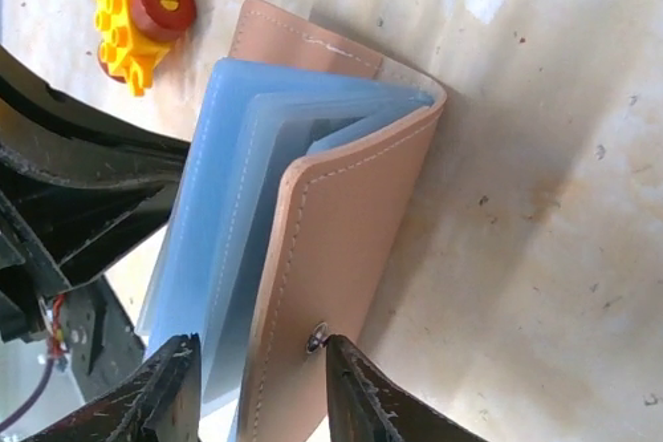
> depth from camera for the card holder at 344,195
Options: 8 inches | 2 inches | 5 inches | 3 inches
5 inches
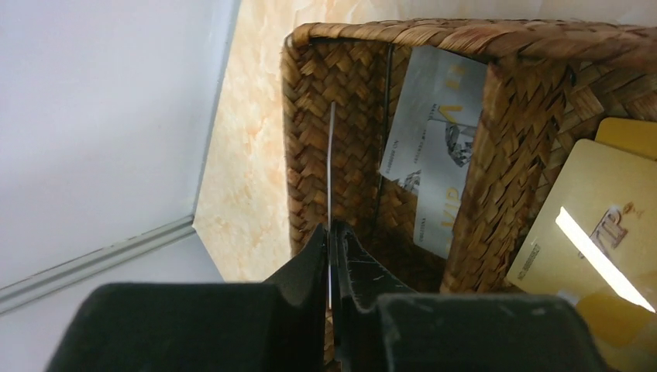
> depth from camera for the brown woven three-compartment basket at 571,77
Options: 27 inches | 15 inches | 9 inches | 5 inches
5 inches
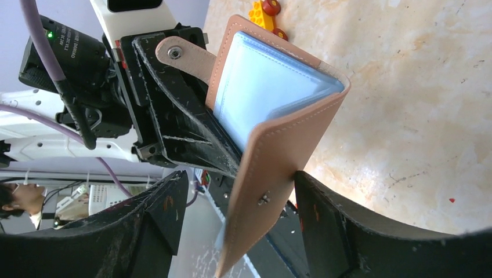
> depth from camera for the tan leather at 195,62
Options: 2 inches | 4 inches | 7 inches | 1 inch
7 inches
